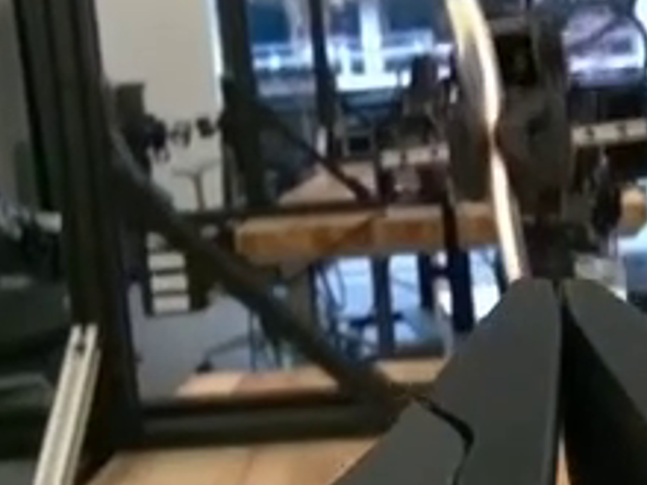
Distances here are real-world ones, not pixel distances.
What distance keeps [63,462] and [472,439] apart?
2.330ft

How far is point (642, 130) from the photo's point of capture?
22.27 inches

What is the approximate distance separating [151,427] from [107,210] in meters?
0.18

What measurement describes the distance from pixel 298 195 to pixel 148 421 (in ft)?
3.98

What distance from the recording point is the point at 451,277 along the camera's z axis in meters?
1.74

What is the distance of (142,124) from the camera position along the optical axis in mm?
2010

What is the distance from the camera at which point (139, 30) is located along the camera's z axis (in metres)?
3.82

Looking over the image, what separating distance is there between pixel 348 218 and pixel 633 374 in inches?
67.92

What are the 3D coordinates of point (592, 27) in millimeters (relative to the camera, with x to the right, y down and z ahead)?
(170, -135, 583)

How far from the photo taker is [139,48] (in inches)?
150.65

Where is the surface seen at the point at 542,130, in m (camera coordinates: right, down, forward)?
(0.128, -0.065, 0.547)

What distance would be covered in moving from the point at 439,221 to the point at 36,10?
107.9 cm

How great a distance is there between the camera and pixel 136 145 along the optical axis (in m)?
1.98

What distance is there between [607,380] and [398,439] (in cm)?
2.2

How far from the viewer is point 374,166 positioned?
7.075 ft

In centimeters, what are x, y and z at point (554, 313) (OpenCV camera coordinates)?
(2.3, 0.7, 9.3)

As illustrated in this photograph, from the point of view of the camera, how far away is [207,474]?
749 mm

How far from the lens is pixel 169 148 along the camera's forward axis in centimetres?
219.3
